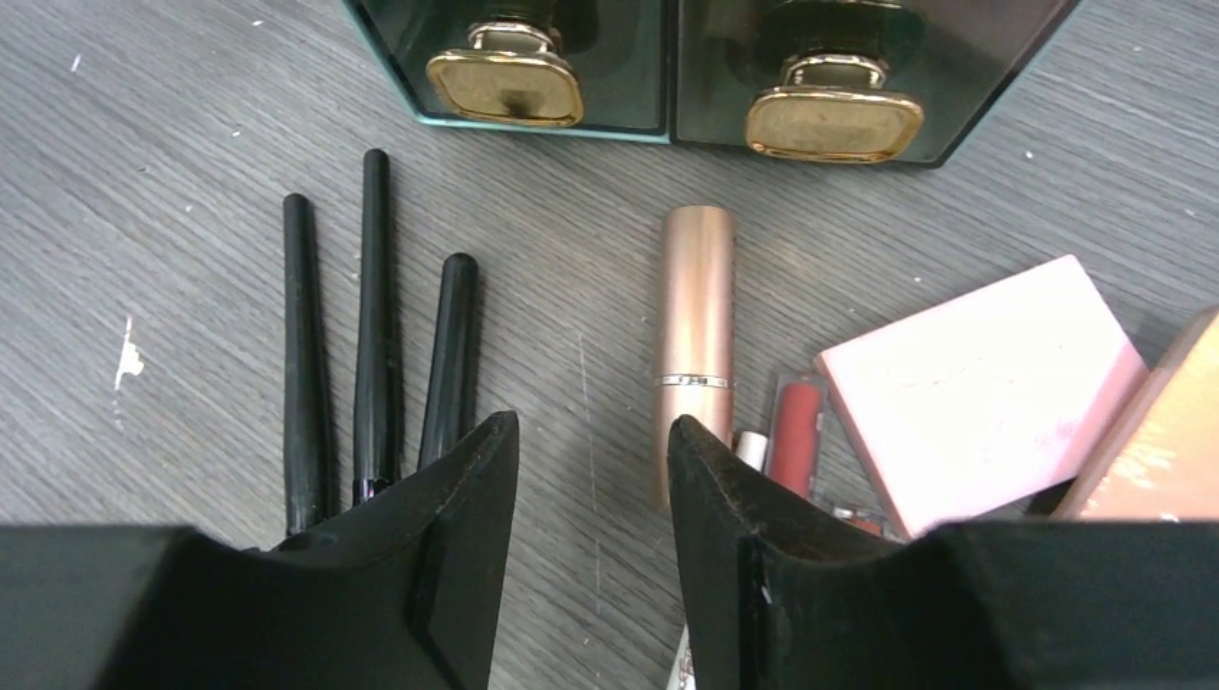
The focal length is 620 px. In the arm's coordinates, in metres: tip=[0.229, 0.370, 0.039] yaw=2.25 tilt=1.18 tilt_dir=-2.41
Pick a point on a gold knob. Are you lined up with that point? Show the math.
Gold knob: at (500, 79)
Where the gripper would land if lowered vertically: (600, 444)
Offset right in the image: about -0.019 m
Offset up in the image: about 0.082 m
Image right, in the arm's axes = (cos(yaw), sin(yaw)) = (cos(2.25), sin(2.25)) = (-0.628, 0.778)
Image up, in the arm's axes = (-sin(yaw), cos(yaw)) = (-0.778, -0.628)
Move = offset right * image right + offset up * image up = -0.019 * (-0.628, 0.778) + 0.082 * (-0.778, -0.628) = (-0.052, -0.066) m
Target = tip + move = (0.229, 0.370) + (-0.052, -0.066) = (0.177, 0.304) m
Distance to move = sqrt((-0.052)^2 + (-0.066)^2) = 0.084 m
Lined up (within 0.02 m)? 0.084 >= 0.02, so no
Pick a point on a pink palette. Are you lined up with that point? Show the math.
Pink palette: at (979, 391)
Where the gripper would land if lowered vertically: (600, 444)
Offset right in the image: about 0.098 m
Offset up in the image: about 0.010 m
Image right, in the arm's axes = (cos(yaw), sin(yaw)) = (cos(2.25), sin(2.25)) = (-0.628, 0.778)
Image up, in the arm's axes = (-sin(yaw), cos(yaw)) = (-0.778, -0.628)
Move = offset right * image right + offset up * image up = 0.098 * (-0.628, 0.778) + 0.010 * (-0.778, -0.628) = (-0.069, 0.070) m
Target = tip + move = (0.229, 0.370) + (-0.069, 0.070) = (0.160, 0.440) m
Distance to move = sqrt((-0.069)^2 + 0.070^2) = 0.098 m
Lined up (within 0.02 m)? 0.098 >= 0.02, so no
